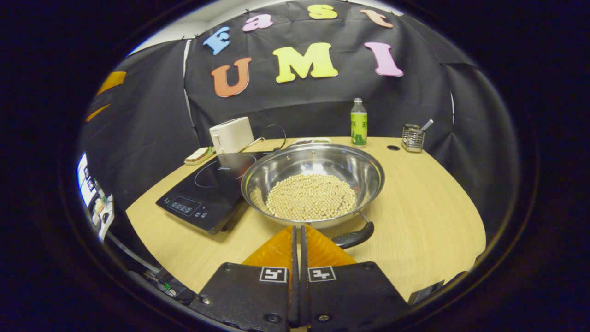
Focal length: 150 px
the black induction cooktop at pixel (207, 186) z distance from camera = 31.2 cm
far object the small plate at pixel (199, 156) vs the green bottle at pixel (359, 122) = the small plate
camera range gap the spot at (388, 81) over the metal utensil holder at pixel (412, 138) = 13.0 cm
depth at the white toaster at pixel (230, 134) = 57.9 cm
